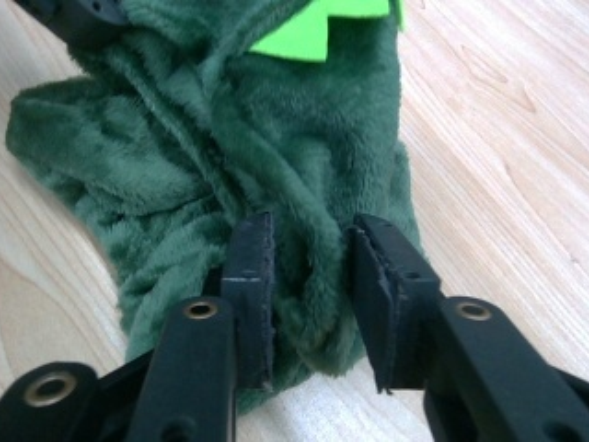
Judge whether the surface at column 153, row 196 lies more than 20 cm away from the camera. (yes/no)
no
